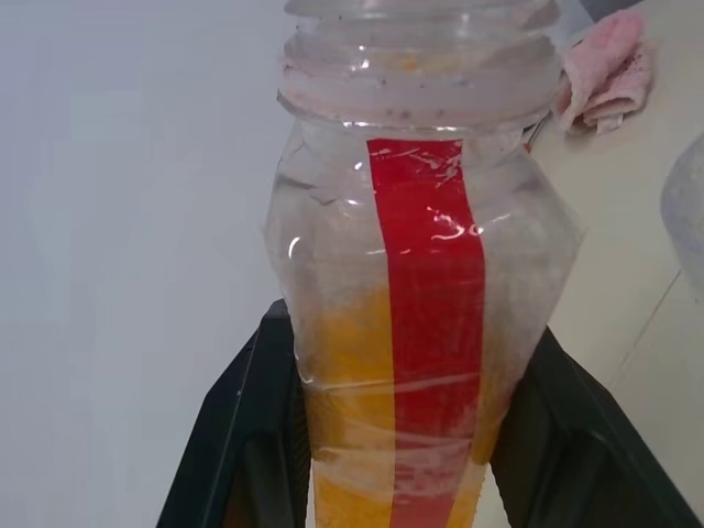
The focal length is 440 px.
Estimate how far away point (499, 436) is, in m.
0.071
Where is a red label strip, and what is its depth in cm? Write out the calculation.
Position in the image: (431, 233)
Endpoints: (392, 334), (482, 329)
Span in pixels = √((482 - 392)² + (334 - 329)²) = 90 px
Real span ≈ 1.2 cm
Depth = focal length · real span / span in pixels = 440 · 1.2 / 90 = 5.9 cm
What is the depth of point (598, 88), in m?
0.473
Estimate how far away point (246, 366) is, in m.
0.065
